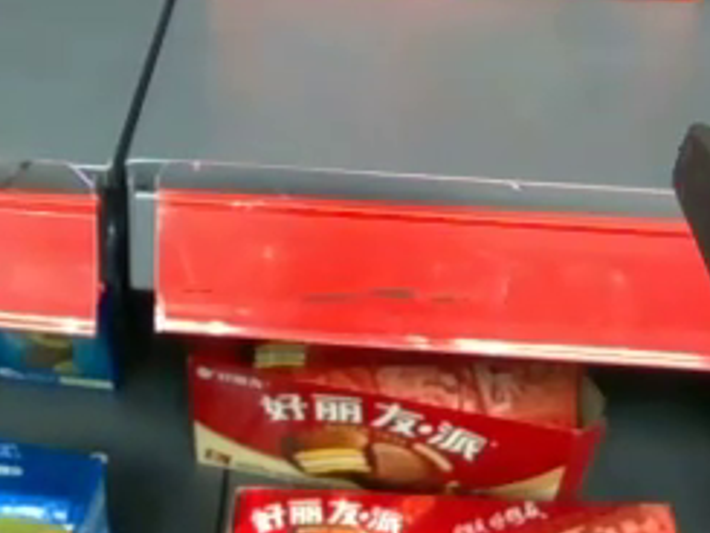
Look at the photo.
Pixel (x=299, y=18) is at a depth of 0.30 m.
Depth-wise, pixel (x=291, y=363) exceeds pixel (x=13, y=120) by 0.29 m.
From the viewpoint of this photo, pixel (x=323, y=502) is 0.50 m away.
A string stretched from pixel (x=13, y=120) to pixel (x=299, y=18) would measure 0.10 m.
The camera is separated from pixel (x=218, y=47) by 0.29 m.
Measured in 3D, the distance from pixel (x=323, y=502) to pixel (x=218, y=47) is 0.29 m.
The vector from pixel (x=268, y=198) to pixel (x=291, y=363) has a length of 0.32 m.
